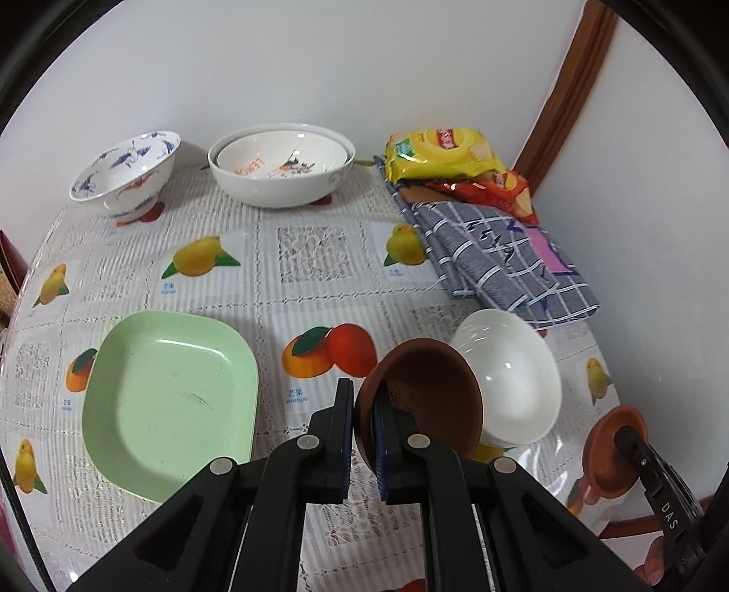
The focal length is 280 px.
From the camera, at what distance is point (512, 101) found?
0.382 m

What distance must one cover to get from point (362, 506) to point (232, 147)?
1.489 feet

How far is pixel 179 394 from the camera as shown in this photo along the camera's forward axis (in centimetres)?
18.3

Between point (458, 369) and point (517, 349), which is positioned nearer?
point (458, 369)

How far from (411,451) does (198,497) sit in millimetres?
60

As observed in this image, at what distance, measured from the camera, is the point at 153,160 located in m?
0.300

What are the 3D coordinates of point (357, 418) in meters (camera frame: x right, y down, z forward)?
(-0.001, 0.038, 0.100)

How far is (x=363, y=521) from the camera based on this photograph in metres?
0.174

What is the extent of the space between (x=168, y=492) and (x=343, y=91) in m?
0.546

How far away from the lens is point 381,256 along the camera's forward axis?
1.071 feet

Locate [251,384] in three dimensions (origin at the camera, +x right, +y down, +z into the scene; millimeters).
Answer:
(-78, 48, 186)

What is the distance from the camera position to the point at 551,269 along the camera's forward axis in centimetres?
34.5

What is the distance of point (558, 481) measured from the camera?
21.2cm

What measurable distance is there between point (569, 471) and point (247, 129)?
63.4 cm

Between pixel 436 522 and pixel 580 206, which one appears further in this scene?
pixel 580 206

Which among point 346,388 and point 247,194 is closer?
point 346,388

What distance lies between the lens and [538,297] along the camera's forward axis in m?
0.307
